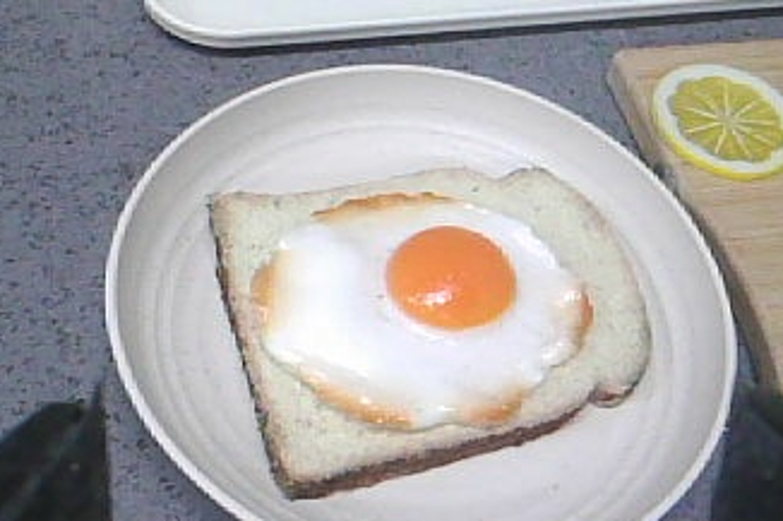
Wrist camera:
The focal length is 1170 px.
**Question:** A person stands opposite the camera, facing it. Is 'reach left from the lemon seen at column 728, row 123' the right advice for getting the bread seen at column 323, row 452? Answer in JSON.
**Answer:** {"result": "no"}

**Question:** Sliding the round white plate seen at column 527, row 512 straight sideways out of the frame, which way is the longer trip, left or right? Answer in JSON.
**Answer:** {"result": "left"}

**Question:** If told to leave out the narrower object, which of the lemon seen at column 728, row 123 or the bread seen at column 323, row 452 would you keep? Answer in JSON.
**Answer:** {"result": "the bread"}

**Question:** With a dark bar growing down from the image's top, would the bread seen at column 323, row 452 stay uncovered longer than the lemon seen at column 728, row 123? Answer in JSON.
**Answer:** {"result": "yes"}

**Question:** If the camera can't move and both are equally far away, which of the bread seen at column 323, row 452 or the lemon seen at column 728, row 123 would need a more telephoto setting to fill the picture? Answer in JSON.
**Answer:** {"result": "the lemon"}

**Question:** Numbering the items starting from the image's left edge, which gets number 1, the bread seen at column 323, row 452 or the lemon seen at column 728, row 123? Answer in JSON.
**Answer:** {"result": "the bread"}

